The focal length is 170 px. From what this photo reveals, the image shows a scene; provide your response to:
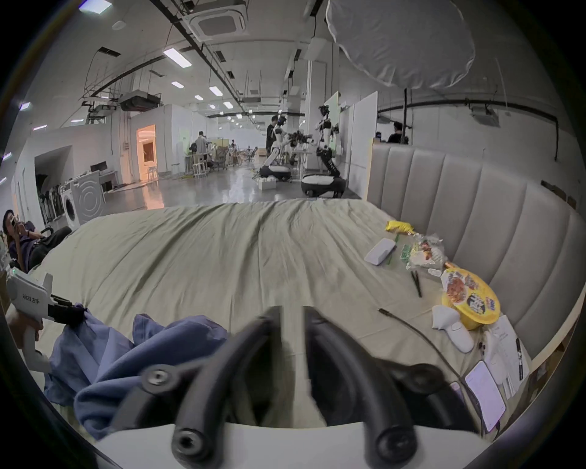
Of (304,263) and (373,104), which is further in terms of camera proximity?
(373,104)

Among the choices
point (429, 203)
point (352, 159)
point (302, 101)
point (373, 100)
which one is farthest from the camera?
point (302, 101)

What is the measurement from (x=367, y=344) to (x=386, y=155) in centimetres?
82.8

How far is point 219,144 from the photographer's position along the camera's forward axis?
217.56 inches

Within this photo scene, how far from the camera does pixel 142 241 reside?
477mm

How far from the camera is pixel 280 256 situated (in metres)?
0.457

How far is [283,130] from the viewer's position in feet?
11.139

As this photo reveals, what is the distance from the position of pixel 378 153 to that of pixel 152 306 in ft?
3.563

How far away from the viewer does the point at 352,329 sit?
264mm

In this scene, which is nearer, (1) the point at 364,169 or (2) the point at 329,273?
(2) the point at 329,273

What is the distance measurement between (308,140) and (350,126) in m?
1.259

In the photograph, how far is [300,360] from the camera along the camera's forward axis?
216 mm

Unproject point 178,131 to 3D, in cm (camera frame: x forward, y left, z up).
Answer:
(497.0, 443.0, 399.7)

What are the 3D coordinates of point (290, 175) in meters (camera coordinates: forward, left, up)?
(3.823, 0.063, 1.358)

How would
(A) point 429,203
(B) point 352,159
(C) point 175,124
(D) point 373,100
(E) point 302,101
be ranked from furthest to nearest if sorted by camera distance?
1. (E) point 302,101
2. (C) point 175,124
3. (B) point 352,159
4. (D) point 373,100
5. (A) point 429,203

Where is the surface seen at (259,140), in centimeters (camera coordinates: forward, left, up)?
(610.0, 130.6, 368.2)

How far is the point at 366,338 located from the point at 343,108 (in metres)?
4.425

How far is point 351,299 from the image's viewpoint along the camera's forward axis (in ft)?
1.075

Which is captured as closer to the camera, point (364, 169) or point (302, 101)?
point (364, 169)

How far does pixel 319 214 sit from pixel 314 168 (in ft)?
14.438

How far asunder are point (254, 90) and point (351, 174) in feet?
19.756

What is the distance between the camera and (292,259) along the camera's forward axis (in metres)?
0.447

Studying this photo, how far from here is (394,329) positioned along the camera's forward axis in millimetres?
255
